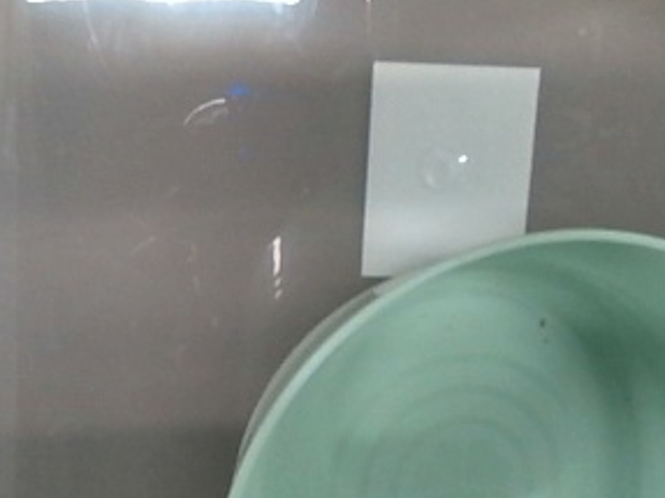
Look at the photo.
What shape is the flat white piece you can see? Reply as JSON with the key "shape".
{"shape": "rectangle"}
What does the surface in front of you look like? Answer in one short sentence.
It is a shiny, grey-brown surface with light reflecting off it.
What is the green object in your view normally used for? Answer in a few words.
Holding food or other items
How much is the distance from the spot at (x=661, y=193) to the spot at (x=580, y=496) (m)?
0.069
